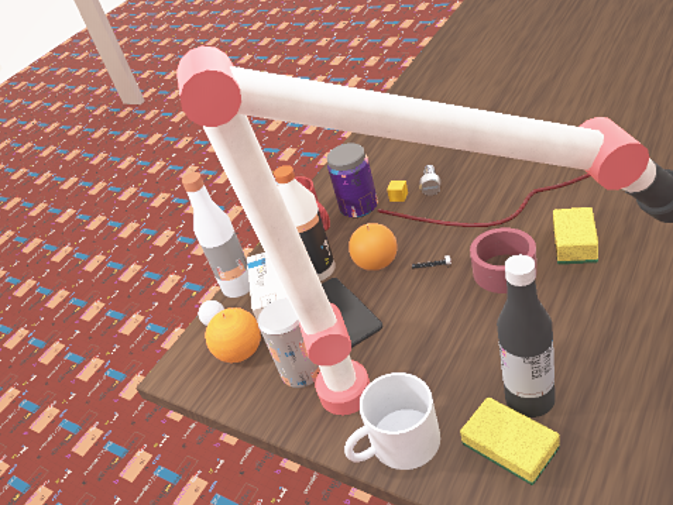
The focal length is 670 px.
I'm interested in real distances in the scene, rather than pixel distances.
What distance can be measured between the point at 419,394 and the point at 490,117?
36.1cm

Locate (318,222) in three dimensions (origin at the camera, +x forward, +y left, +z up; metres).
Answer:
(1.056, 0.029, 0.048)

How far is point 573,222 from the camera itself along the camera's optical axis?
3.365 feet

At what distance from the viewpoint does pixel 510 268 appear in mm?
713

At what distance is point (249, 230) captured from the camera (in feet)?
9.249

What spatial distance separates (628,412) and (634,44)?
940 millimetres

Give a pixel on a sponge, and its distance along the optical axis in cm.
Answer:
(511, 440), 79.0 cm

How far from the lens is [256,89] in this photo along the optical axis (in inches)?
23.85

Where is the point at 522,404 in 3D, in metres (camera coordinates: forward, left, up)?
(0.826, -0.225, -0.184)

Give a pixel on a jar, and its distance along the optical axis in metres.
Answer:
[352,179], 1.158 metres

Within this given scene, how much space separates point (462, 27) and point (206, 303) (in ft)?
3.475

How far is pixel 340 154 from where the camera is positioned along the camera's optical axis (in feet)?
3.824

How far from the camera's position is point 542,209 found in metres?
1.122

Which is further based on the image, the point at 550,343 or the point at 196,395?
the point at 196,395

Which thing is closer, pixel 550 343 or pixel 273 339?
pixel 550 343

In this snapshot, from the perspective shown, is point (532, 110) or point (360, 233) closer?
point (360, 233)

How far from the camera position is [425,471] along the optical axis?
0.815 meters

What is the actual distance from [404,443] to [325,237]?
1.308 feet

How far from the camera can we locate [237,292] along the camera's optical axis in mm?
1124
